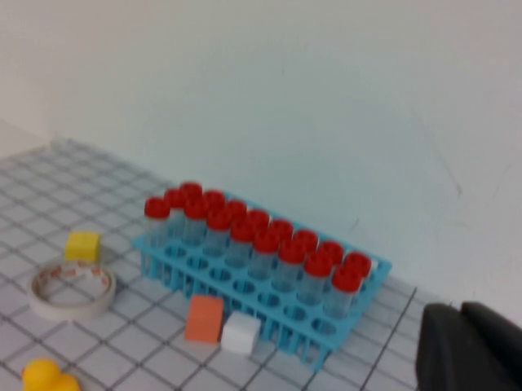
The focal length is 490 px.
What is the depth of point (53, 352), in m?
0.465
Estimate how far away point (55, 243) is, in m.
0.614
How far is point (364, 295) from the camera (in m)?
0.559
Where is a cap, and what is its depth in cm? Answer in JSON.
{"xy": [157, 207], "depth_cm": 55.1}
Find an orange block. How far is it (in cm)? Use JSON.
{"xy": [205, 309], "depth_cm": 50.7}
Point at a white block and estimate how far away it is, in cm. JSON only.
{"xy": [240, 336], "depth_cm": 49.8}
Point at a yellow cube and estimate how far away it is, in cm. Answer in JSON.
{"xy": [82, 246], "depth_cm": 56.2}
